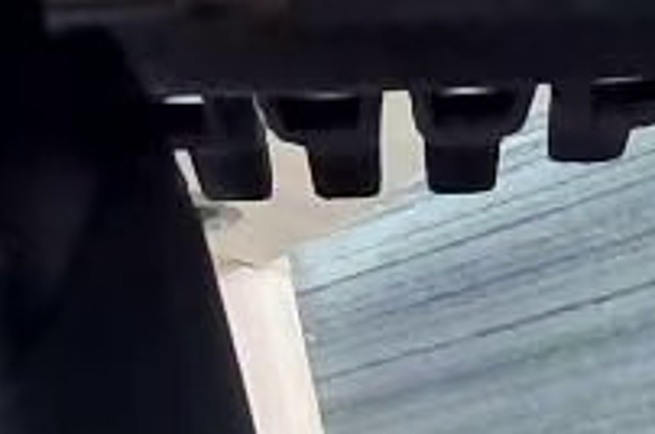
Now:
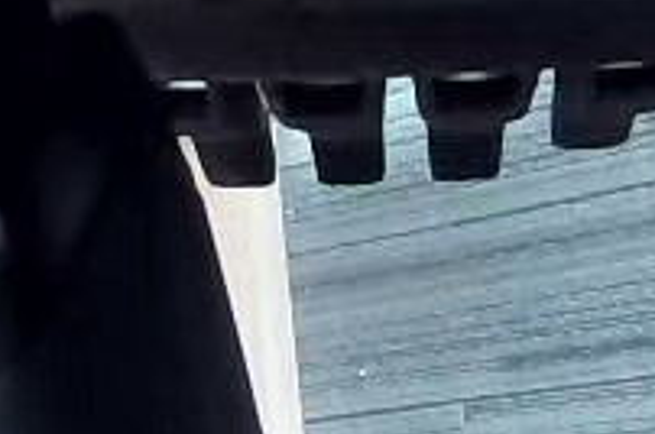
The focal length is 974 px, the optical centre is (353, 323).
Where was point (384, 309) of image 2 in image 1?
[421, 426]
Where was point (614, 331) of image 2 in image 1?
out of view
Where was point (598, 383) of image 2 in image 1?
out of view
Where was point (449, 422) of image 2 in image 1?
out of view
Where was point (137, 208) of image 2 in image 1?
on the gripper
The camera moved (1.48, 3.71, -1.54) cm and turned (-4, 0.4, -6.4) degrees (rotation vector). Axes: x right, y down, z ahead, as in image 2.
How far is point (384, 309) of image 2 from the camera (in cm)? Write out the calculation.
In image 1: (421, 426)
Lens distortion: small
With the camera's turn undone = (421, 426) rotated by (4, -0.4, 6.4) degrees = (406, 364)
Disparity in y = 364 - 309 = 55 px
Pixels from centre = 364 - 323 = 41 px
Depth = (focal length * move down - pixels from centre * move ahead) / disparity = (974 * 3.71 - 41 * (-1.54)) / 55 = (3613.54 - (-63.14)) / 55 = 3676.68 / 55 = 66.8 cm
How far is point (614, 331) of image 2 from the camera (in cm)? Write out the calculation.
In image 1: out of view, so can't triangulate
Estimated depth: about 59.9 cm
